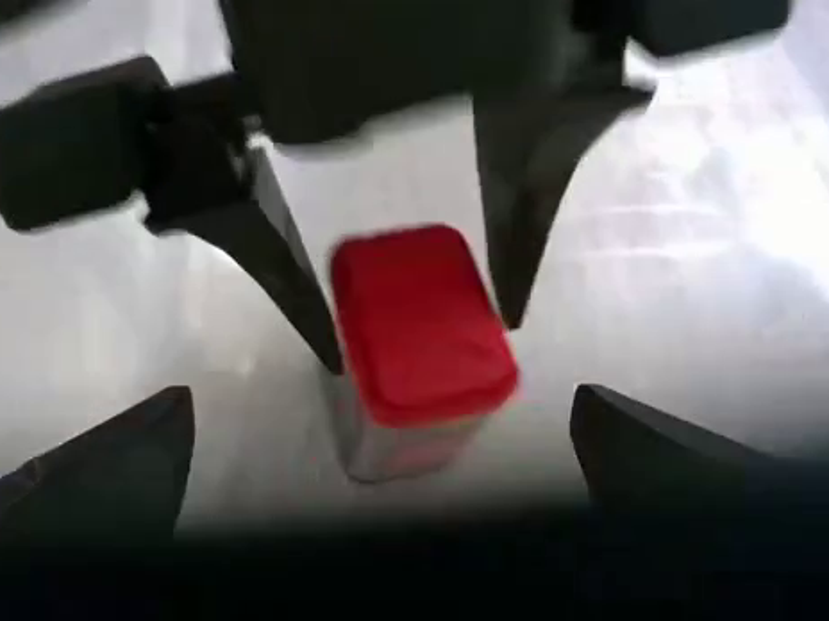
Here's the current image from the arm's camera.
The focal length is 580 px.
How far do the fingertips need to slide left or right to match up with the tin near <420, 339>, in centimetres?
right 1.2

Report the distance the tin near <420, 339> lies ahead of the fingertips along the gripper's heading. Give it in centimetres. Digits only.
5.5

